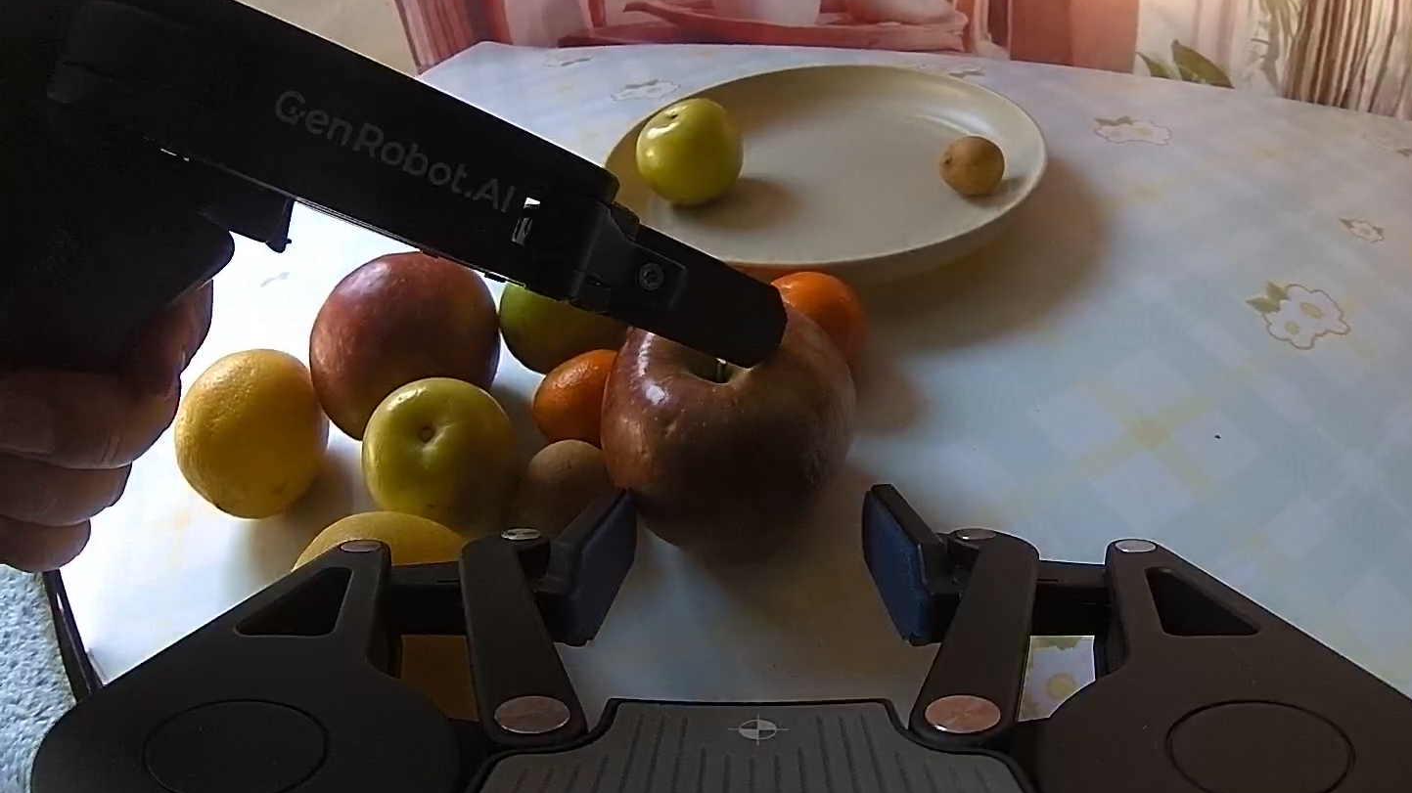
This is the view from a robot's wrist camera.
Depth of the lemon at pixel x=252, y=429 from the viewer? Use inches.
Somewhere near 7.6 inches.
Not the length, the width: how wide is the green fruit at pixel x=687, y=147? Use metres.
Maybe 0.046 metres.
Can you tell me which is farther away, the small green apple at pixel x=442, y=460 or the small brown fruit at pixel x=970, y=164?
The small brown fruit.
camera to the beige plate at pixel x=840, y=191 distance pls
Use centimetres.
Close to 31.8 centimetres.
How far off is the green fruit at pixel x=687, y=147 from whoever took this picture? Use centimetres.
The green fruit at pixel x=687, y=147 sits about 30.1 centimetres away.
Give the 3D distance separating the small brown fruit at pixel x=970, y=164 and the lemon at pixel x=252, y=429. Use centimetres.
Around 28.5 centimetres, point to point.
